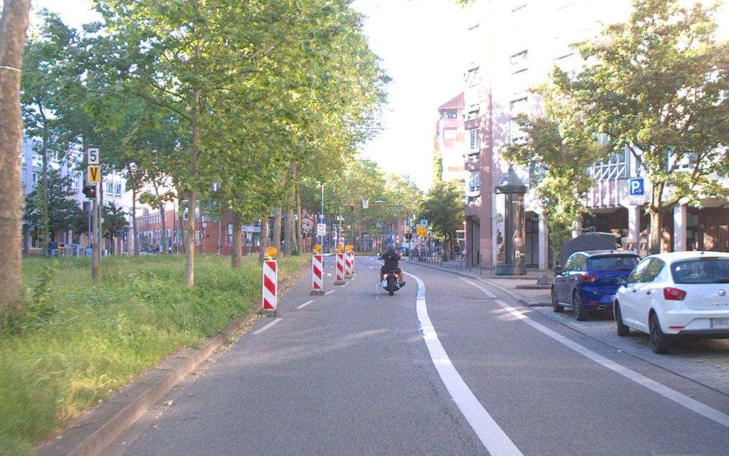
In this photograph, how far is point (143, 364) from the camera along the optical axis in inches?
356

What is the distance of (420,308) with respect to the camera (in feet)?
68.5

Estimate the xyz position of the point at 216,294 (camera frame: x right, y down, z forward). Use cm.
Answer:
(-302, 129, 1747)

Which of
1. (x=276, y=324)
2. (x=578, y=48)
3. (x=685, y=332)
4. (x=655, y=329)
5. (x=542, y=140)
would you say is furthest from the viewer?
(x=542, y=140)

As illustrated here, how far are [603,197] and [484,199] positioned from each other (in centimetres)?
1170

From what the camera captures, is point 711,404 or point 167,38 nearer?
point 711,404

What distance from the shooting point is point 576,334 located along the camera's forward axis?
1561 cm

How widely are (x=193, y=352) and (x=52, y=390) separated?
413cm

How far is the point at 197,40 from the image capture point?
1854 centimetres

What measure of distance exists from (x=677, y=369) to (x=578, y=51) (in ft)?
45.0

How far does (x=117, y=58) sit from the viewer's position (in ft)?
60.3

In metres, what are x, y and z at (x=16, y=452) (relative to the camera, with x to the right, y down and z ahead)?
(-2.20, 1.35, 5.39)

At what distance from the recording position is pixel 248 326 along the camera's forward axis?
622 inches

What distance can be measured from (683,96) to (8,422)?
22749 mm

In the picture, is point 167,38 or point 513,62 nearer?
point 167,38

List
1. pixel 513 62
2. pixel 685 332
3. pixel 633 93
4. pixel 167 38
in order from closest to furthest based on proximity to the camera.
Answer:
pixel 685 332, pixel 167 38, pixel 633 93, pixel 513 62

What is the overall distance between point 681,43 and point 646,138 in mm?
3076

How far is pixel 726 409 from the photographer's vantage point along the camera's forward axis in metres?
8.41

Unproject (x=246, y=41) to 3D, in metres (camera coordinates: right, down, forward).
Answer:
(-2.43, -3.66, 17.67)

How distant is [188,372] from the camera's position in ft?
32.5

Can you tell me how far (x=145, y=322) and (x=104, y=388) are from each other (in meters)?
4.08

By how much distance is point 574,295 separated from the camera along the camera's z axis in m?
18.8

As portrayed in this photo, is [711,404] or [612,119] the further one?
[612,119]
